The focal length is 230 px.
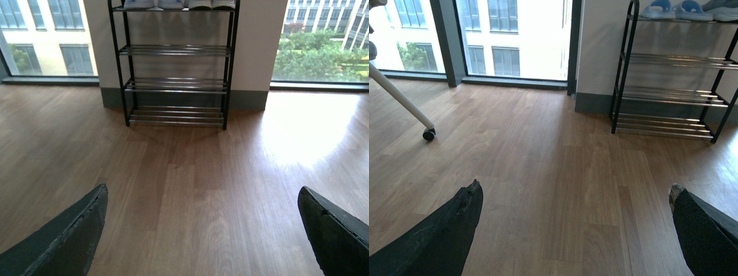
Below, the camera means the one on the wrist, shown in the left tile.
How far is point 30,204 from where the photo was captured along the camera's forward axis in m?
0.739

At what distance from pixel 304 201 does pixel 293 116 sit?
1.286 m

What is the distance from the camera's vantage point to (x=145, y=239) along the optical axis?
0.642m

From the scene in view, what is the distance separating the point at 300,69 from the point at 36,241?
170.1cm

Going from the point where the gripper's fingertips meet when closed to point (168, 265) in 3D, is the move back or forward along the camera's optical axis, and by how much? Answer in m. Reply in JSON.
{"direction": "forward", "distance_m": 0.480}

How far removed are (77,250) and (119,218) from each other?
2.225 feet

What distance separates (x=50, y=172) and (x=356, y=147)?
1.288 m

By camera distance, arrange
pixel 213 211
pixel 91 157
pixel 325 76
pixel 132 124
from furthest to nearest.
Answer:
pixel 325 76 > pixel 132 124 > pixel 91 157 > pixel 213 211

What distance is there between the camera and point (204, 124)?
1.177 metres

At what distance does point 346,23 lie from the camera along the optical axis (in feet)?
4.331

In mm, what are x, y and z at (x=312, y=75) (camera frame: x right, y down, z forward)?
(839, -428, 1492)

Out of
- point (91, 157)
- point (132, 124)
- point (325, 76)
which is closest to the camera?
point (91, 157)

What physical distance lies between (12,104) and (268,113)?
1518 mm

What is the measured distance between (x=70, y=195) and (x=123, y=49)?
2.335ft

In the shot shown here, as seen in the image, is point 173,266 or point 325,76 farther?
point 325,76

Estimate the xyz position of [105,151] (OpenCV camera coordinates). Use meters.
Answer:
(-0.343, 0.044, 0.989)

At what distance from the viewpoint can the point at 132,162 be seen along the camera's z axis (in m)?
0.923

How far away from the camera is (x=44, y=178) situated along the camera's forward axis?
0.840 metres

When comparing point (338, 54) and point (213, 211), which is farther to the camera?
point (338, 54)

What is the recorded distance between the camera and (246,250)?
2.011ft

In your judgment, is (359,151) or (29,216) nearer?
(29,216)

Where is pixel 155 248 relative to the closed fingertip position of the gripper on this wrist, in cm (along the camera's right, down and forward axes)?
(-8.8, 27.2, 52.1)

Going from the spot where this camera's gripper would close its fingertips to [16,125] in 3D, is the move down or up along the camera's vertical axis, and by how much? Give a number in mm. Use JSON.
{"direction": "up", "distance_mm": 97}

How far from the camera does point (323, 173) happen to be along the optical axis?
0.866m

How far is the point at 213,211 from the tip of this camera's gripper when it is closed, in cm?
65.8

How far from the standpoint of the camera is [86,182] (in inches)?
32.51

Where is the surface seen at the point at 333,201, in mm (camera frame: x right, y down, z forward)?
(494, 200, 752)
